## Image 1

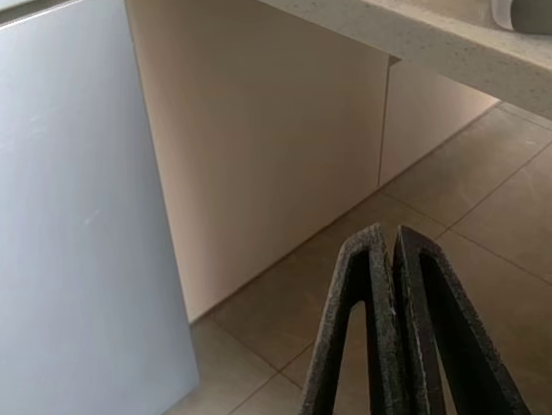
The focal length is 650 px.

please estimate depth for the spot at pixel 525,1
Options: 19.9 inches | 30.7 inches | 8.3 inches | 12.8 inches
19.9 inches
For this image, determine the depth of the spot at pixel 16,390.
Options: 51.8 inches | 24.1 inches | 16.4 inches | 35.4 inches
35.4 inches
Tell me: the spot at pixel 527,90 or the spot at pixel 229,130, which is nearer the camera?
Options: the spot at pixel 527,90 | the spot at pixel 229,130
the spot at pixel 527,90
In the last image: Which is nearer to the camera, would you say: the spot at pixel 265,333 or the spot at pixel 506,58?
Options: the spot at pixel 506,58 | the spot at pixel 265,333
the spot at pixel 506,58
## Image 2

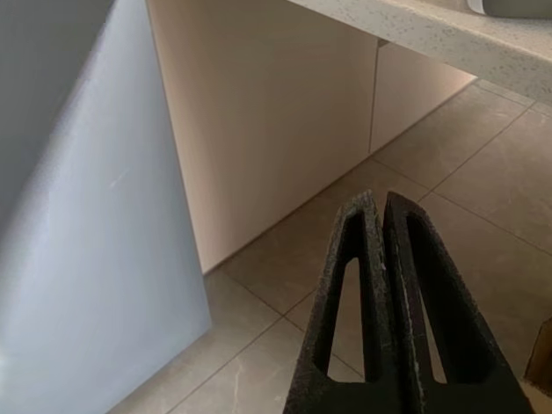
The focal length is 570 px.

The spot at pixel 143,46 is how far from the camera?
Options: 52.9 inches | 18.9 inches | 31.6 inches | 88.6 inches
31.6 inches
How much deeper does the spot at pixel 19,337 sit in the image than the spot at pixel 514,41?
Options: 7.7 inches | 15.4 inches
15.4 inches
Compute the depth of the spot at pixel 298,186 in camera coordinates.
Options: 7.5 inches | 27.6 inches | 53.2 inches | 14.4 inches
53.2 inches
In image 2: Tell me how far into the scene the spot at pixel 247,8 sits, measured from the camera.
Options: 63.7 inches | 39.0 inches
39.0 inches
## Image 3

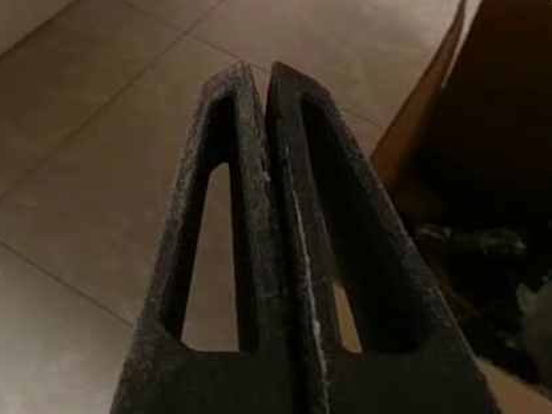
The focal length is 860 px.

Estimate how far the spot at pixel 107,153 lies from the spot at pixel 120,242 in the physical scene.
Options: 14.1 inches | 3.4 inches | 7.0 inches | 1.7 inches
7.0 inches
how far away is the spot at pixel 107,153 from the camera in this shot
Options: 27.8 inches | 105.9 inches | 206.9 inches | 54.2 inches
54.2 inches
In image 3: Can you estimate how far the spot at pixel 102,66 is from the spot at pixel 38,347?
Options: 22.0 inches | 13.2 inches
22.0 inches
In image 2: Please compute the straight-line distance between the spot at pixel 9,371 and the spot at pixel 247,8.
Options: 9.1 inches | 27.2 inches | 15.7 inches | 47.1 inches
27.2 inches
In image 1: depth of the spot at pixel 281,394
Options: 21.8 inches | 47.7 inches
47.7 inches
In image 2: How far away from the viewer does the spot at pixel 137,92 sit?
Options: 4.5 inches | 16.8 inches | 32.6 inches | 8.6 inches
32.6 inches
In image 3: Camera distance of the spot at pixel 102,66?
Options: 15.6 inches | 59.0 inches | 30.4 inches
59.0 inches
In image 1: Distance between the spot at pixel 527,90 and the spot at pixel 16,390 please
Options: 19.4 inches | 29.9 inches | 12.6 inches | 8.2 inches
29.9 inches
